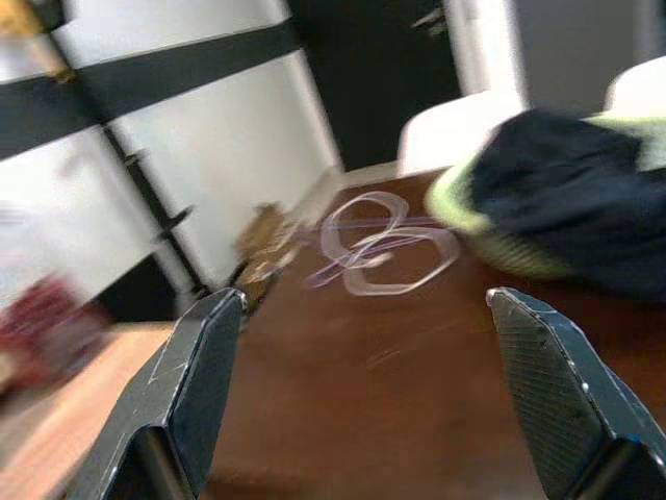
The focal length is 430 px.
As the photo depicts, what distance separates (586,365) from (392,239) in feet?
1.70

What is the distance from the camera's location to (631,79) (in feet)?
2.71

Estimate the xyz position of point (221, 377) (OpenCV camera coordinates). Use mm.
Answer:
(-24, 27, 89)

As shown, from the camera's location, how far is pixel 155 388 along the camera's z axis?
0.234 ft

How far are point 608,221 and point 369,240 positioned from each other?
0.33 meters

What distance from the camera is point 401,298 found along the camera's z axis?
1.516 feet

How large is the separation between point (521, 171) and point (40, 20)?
131.0 centimetres

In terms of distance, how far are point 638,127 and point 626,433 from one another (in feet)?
1.92

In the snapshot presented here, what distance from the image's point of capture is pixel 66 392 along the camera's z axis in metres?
0.63

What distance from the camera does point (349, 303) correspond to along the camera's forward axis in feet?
1.61

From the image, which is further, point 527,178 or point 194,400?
point 527,178

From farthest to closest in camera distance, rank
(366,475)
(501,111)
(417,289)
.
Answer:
(501,111)
(417,289)
(366,475)

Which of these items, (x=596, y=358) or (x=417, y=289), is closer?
(x=596, y=358)

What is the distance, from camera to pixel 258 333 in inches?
19.52

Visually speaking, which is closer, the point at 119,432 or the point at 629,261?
the point at 119,432

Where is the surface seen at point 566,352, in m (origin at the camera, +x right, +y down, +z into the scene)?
(0.042, 0.019, 0.077)

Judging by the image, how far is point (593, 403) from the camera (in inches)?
2.68

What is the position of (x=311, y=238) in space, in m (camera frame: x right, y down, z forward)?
(-0.041, -0.018, 0.692)

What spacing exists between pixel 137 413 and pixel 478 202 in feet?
1.70

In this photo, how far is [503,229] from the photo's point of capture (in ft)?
1.26

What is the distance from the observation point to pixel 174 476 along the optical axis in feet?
0.23

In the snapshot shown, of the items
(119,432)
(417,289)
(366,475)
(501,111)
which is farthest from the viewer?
(501,111)
